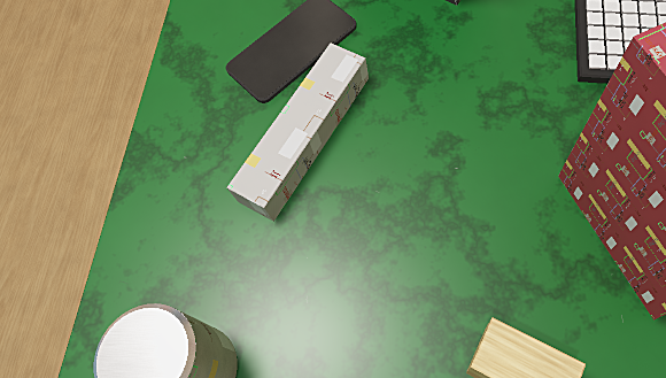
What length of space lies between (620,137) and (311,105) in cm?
29.1

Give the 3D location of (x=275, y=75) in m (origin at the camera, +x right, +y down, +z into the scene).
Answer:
(-0.063, -0.126, 0.628)

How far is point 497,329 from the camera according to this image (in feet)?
1.46

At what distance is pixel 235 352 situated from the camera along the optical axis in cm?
52.7

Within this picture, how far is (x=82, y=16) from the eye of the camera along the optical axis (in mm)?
1757

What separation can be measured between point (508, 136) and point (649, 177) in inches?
7.45

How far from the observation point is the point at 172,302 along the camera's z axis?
55.3 cm

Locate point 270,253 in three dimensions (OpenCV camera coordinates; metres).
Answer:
(-0.059, 0.062, 0.558)

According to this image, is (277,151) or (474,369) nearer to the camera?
(474,369)

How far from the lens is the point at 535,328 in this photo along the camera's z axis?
0.49 m

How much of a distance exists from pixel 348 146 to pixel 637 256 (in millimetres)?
292

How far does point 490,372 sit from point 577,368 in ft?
0.22

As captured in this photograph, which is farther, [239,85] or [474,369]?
[239,85]

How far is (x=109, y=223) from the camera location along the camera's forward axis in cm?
59.5

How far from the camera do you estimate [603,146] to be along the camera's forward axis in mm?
435

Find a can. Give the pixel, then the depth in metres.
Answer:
[163, 362], 0.421 metres

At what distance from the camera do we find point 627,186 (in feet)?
1.40

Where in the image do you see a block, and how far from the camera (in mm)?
[526, 369], 432 mm
